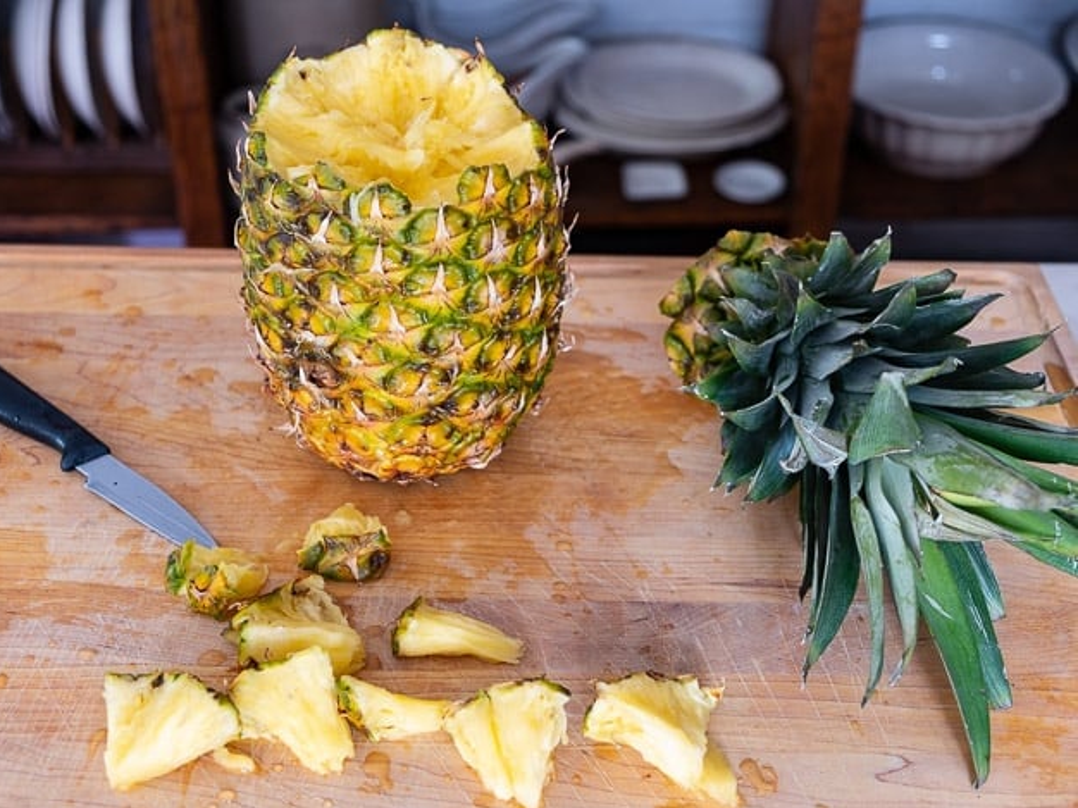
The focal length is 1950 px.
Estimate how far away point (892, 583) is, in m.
0.70
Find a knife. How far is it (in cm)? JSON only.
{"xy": [59, 438], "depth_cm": 81.5}
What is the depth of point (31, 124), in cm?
117.0
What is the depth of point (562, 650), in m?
0.75
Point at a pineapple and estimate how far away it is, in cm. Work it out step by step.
Location: (400, 255)
Opposite edges: (379, 31), (424, 476)
Size in the image = sqrt((424 - 379)^2 + (476 - 31)^2) = 447 px
Real size: about 16.7 cm
Depth = focal length * real size / size in the image = 1950 * 16.7 / 447 = 72.9 cm
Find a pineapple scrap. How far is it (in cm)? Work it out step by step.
Location: (161, 724)
Opposite edges: (105, 739), (233, 705)
Size in the image = sqrt((233 - 105)^2 + (739 - 705)^2) = 132 px
Real size: about 4.8 cm
Depth = focal length * real size / size in the image = 1950 * 4.8 / 132 = 70.9 cm
